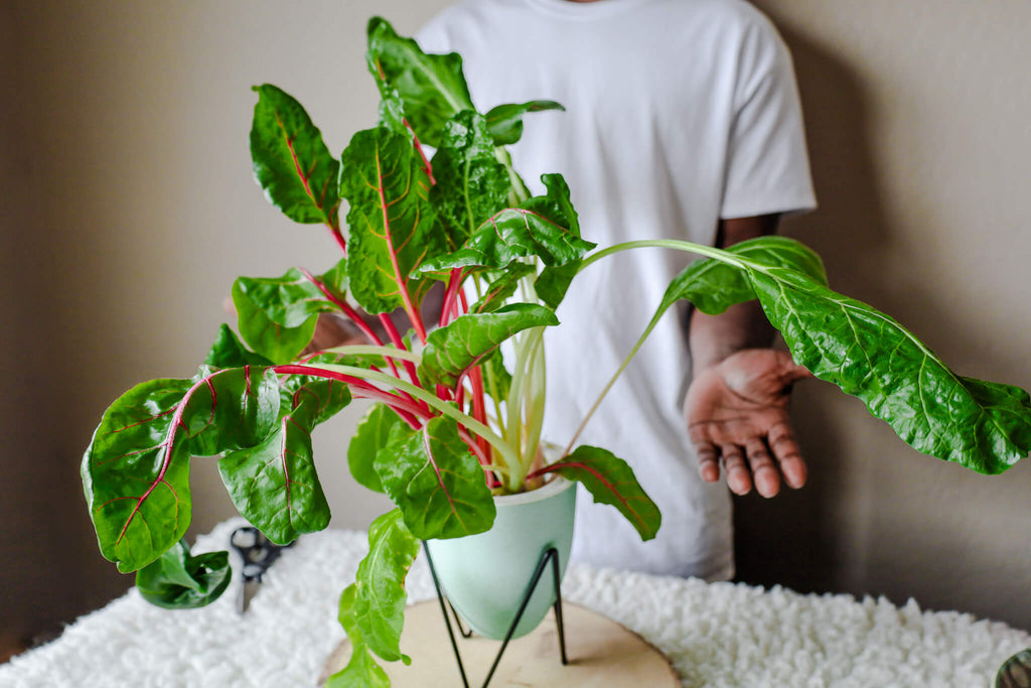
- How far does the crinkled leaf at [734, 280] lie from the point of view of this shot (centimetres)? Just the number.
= 76.2
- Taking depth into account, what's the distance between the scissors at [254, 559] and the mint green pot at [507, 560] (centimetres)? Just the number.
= 42.0
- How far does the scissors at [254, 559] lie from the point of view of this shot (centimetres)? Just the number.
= 100.6
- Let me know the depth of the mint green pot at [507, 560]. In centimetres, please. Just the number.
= 72.3
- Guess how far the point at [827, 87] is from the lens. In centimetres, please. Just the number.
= 110.5
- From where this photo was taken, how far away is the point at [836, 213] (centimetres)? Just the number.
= 113.8
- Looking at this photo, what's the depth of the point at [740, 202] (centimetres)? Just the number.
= 106.1
